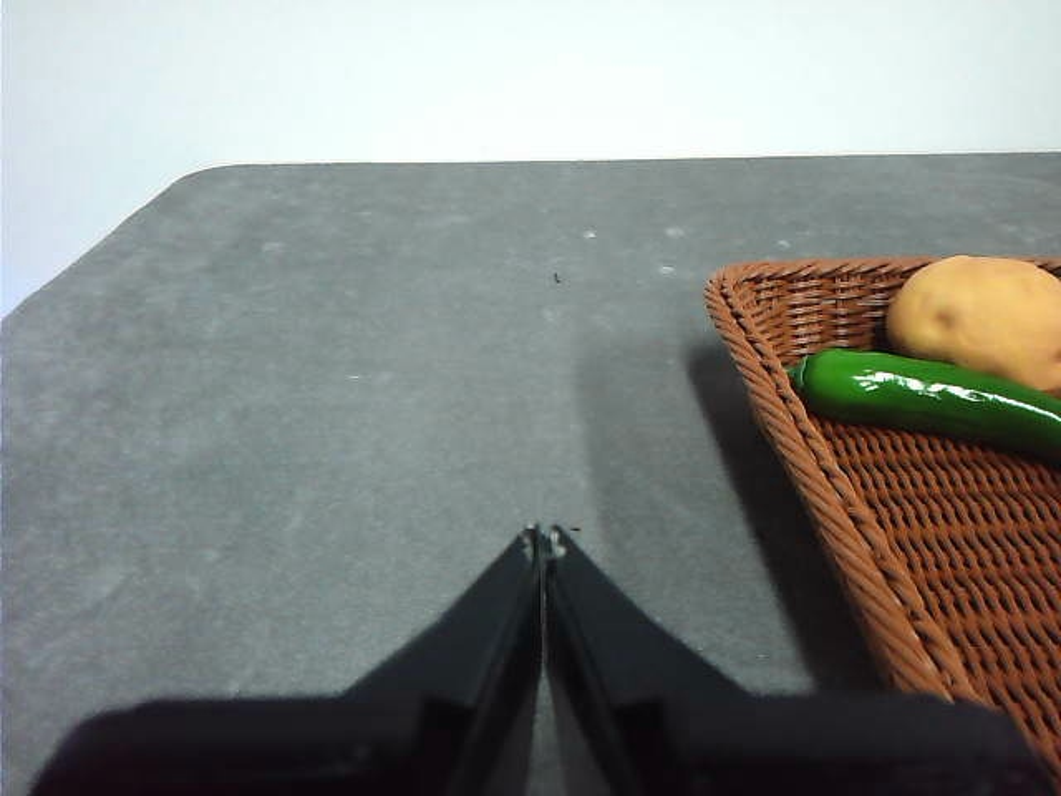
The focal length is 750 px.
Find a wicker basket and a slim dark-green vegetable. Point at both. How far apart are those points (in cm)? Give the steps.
Wicker basket: pixel (829, 498), depth ≈ 22.5 cm
Slim dark-green vegetable: pixel (929, 398), depth ≈ 32.2 cm
Difference across the image ≈ 8.4 cm
Depth difference = 32.2 − 22.5 = 9.7 cm
Straight-line distance = √(difference across the image² + depth difference²) = √(8.4² + 9.7²) = 12.8 cm
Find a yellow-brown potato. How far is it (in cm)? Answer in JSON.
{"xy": [978, 319], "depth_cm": 32.1}
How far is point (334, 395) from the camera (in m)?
0.392
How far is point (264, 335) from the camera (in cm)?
44.8
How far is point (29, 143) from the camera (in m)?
0.705
